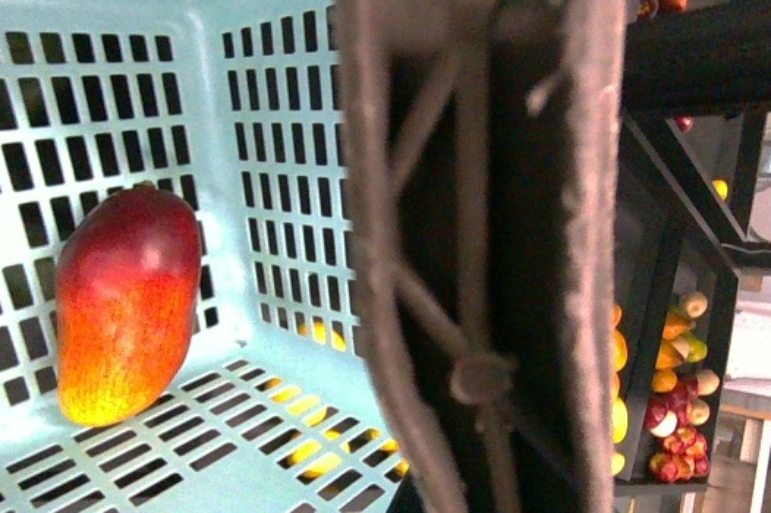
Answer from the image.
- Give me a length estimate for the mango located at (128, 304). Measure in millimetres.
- 109 millimetres
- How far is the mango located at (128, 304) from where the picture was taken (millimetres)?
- 251 millimetres
